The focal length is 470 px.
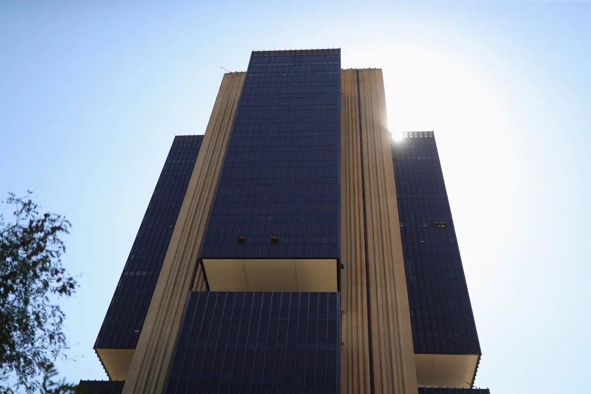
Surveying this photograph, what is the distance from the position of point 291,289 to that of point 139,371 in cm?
2109

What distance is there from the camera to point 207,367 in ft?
162

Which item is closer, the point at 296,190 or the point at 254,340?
the point at 254,340

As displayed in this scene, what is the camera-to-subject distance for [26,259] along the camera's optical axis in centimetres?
2570

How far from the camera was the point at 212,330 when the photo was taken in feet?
172

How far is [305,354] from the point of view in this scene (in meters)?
49.8

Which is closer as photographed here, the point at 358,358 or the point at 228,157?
the point at 358,358

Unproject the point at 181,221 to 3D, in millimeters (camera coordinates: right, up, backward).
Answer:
(-17016, -3690, -70688)

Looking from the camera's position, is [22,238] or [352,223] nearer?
[22,238]

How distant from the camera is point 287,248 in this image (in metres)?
61.1

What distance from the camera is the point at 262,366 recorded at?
161 ft

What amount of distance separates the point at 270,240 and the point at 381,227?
1704 cm

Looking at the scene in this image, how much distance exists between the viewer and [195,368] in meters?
49.2

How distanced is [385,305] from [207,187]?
111 feet

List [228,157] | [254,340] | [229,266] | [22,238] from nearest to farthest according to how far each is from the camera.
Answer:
1. [22,238]
2. [254,340]
3. [229,266]
4. [228,157]

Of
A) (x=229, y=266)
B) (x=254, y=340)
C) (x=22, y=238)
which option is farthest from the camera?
(x=229, y=266)

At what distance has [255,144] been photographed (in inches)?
3049

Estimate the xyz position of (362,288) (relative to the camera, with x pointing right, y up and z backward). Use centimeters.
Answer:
(856, -1172, -6100)

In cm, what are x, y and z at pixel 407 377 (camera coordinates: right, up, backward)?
(1204, -1945, -5109)

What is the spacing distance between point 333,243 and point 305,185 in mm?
11914

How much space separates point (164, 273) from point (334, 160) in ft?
98.6

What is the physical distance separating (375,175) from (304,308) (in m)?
30.8

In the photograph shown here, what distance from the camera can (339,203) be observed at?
67.0 metres
